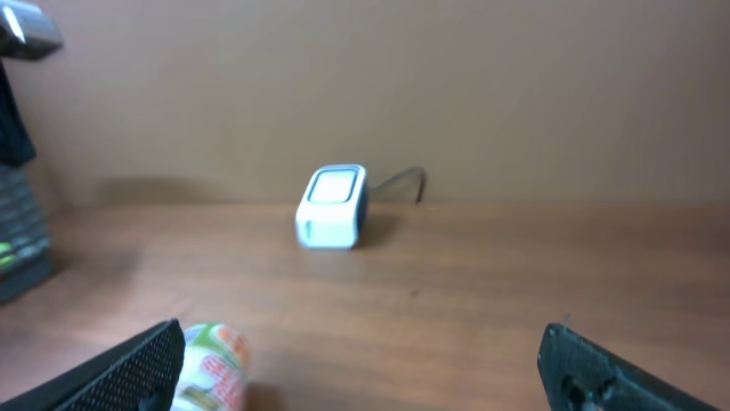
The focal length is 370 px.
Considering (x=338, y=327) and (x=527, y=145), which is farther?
(x=527, y=145)

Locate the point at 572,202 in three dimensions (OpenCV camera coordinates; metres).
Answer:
(0.327, -0.003, 0.572)

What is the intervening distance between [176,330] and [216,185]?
29.12 inches

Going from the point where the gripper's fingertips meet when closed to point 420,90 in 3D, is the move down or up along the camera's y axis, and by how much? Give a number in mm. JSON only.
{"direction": "up", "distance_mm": 210}

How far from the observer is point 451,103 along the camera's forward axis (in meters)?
0.564

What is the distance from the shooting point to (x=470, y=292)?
41.6 cm

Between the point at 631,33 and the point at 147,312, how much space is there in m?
0.705

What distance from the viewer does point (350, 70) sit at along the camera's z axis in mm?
588

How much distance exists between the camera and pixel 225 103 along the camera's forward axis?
686 millimetres

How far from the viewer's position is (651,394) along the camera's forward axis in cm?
6.0

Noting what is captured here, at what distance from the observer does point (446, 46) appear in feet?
1.741

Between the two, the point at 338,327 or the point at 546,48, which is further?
the point at 546,48

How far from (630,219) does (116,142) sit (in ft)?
3.193

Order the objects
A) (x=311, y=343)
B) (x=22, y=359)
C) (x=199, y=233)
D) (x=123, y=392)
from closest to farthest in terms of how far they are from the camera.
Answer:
(x=123, y=392) < (x=311, y=343) < (x=22, y=359) < (x=199, y=233)

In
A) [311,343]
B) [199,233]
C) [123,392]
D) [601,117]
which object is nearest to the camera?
[123,392]

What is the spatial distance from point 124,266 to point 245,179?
263mm

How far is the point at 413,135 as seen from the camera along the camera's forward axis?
0.604 m

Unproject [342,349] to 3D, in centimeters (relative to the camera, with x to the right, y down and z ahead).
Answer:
(-1.9, 14.3, 36.4)

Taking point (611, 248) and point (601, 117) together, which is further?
point (601, 117)

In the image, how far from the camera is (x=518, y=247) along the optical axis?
483 mm

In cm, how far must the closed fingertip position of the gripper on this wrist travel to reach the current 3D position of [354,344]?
29.4

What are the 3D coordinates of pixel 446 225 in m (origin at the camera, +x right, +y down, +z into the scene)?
(0.130, 0.032, 0.565)

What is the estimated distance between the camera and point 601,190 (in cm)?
55.4

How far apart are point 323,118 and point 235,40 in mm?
197

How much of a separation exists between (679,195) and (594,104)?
0.185m

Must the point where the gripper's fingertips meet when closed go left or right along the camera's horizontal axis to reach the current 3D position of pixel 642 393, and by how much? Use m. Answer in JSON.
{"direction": "right", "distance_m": 0.047}

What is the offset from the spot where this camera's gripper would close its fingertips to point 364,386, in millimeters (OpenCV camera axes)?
(3, 124, 227)
